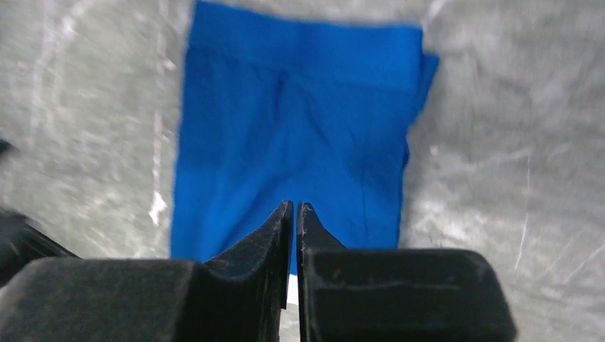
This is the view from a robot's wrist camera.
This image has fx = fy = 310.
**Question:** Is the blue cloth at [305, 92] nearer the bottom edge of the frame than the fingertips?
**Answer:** No.

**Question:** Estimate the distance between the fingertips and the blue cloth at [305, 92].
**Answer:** Roughly 78 mm.

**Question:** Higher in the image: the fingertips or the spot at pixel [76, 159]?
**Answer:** The spot at pixel [76, 159].

